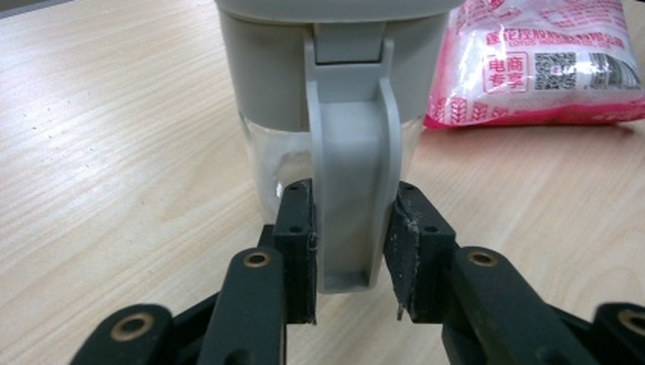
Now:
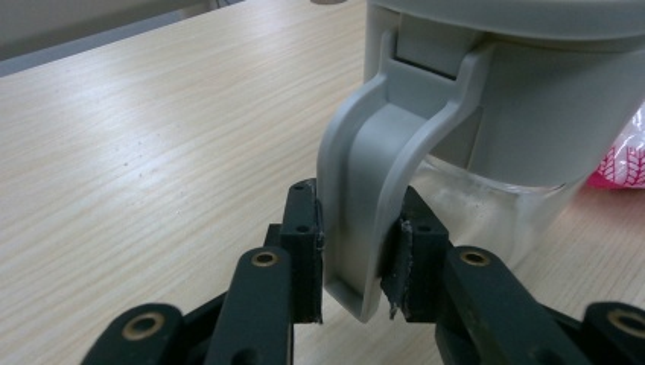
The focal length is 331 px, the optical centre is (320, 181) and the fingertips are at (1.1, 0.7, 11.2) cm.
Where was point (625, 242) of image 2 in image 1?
[449, 167]
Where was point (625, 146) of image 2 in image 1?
[451, 97]
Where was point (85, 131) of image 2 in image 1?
out of view
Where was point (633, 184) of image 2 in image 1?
[456, 124]
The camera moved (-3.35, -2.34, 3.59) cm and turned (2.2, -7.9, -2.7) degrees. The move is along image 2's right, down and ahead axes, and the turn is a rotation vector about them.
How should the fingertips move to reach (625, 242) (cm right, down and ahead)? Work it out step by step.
Match in image 1: (449, 167)
Lens distortion: small
Corrected for the turn = (449, 167) rotated by (-2.2, 7.9, 2.7) degrees = (505, 187)
Disparity in x = 505 - 625 = -120 px
Pixels from centre = 505 - 320 = 185 px
Depth = (focal length * move right - pixels from centre * move ahead) / disparity = (331 * (-3.35) - 185 * 3.59) / (-120) = (-1108.85 - 664.15) / (-120) = -1773 / (-120) = 14.8 cm
Right of the camera: about 13.8 cm
Down from the camera: about 2.8 cm
From the fingertips = (right, down, depth) - fingertips = (13.8, 2.8, 14.8) - (1.1, 0.7, 11.2) = (12.7, 2.1, 3.6) cm
Is that point where the fingertips would close? no
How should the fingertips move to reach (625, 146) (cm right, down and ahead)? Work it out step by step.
Match in image 1: (451, 97)
Lens distortion: small
Corrected for the turn = (451, 97) rotated by (-2.2, 7.9, 2.7) degrees = (510, 113)
Disparity in x = 510 - 625 = -115 px
Pixels from centre = 510 - 320 = 190 px
Depth = (focal length * move right - pixels from centre * move ahead) / disparity = (331 * (-3.35) - 190 * 3.59) / (-115) = (-1108.85 - 682.1) / (-115) = -1790.95 / (-115) = 15.6 cm
Right of the camera: about 14.6 cm
Down from the camera: about -1.7 cm
From the fingertips = (right, down, depth) - fingertips = (14.6, -1.7, 15.6) - (1.1, 0.7, 11.2) = (13.5, -2.4, 4.4) cm
Is that point where the fingertips would close? no
